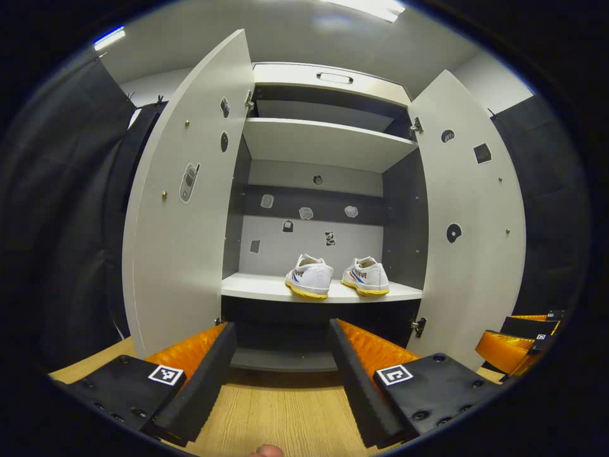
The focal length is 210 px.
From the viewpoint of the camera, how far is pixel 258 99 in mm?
532

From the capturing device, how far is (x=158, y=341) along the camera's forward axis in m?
0.13

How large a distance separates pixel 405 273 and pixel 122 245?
3.772ft

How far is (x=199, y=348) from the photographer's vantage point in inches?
3.61

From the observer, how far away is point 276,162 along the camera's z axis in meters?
0.68

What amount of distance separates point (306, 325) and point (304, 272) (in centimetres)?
42.1

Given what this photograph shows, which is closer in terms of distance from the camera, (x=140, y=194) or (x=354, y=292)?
(x=140, y=194)

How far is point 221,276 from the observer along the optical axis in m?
0.37

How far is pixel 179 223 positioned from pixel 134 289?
103mm

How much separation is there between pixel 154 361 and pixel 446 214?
506 millimetres

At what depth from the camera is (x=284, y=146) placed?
579mm

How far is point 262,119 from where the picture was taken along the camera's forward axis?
1.474ft

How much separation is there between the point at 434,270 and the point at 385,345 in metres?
0.38

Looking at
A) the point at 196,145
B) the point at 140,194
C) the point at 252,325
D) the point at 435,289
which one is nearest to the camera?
the point at 140,194

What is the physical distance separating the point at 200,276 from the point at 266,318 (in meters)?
0.48

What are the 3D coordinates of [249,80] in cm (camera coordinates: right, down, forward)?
(-12.9, -44.6, 38.7)

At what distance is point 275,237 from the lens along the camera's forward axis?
67.4cm

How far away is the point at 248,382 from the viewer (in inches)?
15.66

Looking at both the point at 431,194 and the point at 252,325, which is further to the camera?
the point at 252,325

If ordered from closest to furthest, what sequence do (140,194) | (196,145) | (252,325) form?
(140,194)
(196,145)
(252,325)

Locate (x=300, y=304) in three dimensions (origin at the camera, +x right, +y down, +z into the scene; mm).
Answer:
(-10, 298, 660)

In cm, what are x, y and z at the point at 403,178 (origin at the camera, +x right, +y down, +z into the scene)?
(31.4, -17.7, 57.1)

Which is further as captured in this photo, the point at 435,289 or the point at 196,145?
the point at 435,289
